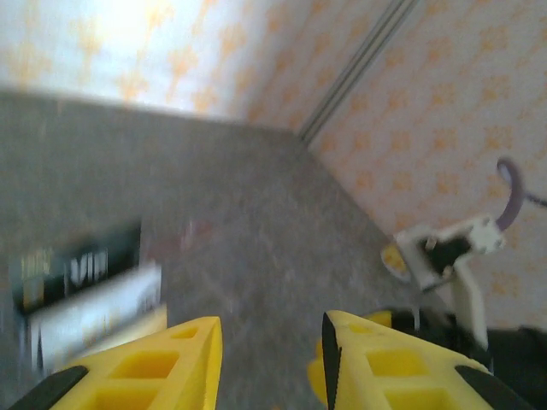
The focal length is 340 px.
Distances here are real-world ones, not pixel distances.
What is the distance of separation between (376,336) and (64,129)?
0.487 metres

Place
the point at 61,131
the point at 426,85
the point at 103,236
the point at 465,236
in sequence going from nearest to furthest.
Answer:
1. the point at 465,236
2. the point at 103,236
3. the point at 61,131
4. the point at 426,85

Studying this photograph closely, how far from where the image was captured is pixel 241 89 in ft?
2.239

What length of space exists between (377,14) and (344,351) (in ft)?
2.714

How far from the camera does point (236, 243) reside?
464mm

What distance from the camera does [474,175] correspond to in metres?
0.660

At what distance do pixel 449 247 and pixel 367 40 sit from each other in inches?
27.78

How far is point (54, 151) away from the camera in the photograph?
40.4 centimetres

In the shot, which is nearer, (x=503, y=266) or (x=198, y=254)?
(x=198, y=254)

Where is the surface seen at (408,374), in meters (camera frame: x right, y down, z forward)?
(0.029, 0.036, 0.070)

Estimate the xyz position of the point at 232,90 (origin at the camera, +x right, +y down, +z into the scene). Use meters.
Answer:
(-0.074, -0.229, 0.670)

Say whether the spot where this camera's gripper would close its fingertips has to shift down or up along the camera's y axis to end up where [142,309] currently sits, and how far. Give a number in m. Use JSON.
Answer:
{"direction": "down", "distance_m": 0.042}

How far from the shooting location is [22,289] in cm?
18.7

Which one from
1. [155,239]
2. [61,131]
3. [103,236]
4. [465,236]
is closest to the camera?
[465,236]

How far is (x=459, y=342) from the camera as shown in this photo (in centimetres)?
20.0

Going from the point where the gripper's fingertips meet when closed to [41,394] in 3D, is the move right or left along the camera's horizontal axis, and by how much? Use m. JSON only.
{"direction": "left", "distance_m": 0.040}

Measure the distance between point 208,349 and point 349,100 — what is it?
84.3 cm

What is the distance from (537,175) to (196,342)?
2.374 feet

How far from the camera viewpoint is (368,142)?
2.653 ft

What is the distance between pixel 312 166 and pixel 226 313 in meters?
0.488

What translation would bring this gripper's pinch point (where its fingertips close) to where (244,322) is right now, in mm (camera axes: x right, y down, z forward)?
(-29, 97, 285)

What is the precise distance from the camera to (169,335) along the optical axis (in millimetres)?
77

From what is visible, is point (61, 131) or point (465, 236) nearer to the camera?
point (465, 236)

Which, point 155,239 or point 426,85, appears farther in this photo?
point 426,85

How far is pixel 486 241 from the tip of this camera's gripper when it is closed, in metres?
0.159

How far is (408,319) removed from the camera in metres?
0.247

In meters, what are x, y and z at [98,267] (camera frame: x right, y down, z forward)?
(-0.116, 0.042, 0.226)
